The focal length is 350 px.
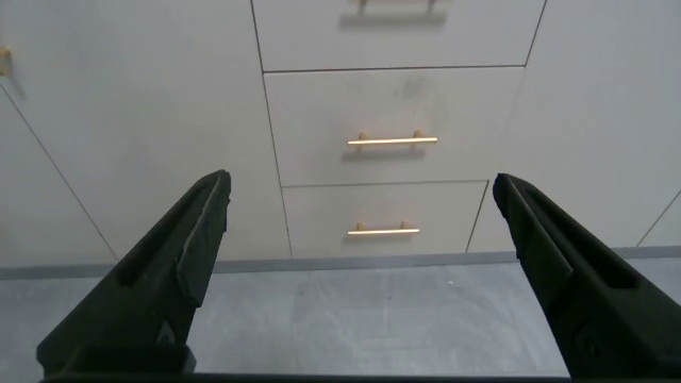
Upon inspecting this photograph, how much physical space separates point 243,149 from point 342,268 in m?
0.411

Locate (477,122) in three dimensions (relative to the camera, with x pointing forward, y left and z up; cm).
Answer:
(63.9, -25.3, 12.5)

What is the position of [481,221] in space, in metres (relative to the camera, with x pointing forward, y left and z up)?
(0.827, -0.338, -0.074)

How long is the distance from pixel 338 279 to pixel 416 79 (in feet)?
1.695

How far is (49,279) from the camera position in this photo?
0.886 metres

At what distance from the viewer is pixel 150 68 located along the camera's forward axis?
1.786 feet

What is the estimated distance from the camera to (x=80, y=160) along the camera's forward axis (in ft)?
2.145

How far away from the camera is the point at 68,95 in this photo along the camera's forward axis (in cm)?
56.8

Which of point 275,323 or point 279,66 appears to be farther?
point 275,323

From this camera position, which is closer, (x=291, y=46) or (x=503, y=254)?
(x=291, y=46)

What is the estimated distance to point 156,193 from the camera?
2.350 ft

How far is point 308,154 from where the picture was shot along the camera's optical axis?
0.666 meters

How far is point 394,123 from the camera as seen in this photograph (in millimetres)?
630

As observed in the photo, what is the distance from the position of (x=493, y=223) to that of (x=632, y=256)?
1.481 ft

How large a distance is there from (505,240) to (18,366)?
1127 mm

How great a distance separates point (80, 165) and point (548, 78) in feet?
2.838

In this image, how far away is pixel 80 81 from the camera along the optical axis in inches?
21.78

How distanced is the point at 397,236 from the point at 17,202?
2.695 ft

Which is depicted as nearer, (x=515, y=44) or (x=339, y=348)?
(x=515, y=44)

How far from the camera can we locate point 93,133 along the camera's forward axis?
24.34 inches

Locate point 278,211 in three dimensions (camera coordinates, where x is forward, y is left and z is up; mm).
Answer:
(766, 133, -45)
